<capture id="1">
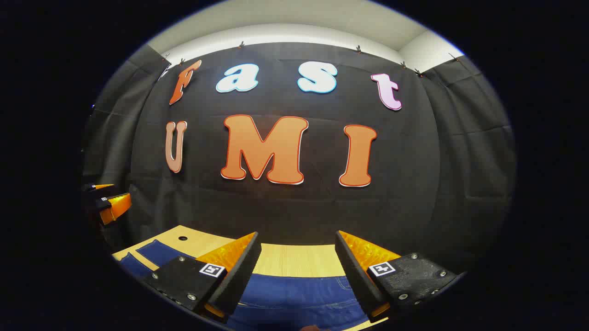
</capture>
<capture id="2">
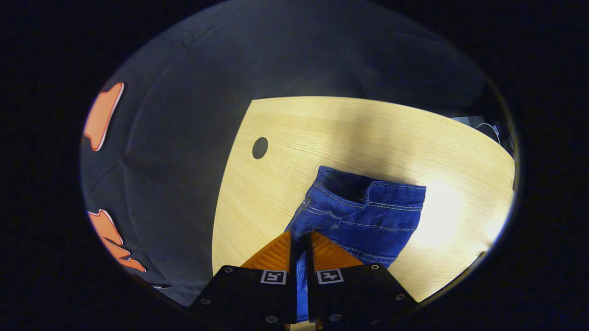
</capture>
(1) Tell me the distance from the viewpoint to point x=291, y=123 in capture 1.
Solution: I'd say 0.579 m.
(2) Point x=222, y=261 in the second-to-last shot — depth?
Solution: It's 0.076 m away.
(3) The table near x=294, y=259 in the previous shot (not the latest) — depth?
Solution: The table near x=294, y=259 in the previous shot (not the latest) sits about 0.527 m away.
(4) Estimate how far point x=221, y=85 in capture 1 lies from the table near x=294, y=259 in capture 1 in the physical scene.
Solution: I get 0.981 m.
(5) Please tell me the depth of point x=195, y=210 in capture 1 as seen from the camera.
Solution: 0.614 m, roughly.
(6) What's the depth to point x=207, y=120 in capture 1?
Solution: Approximately 0.559 m.
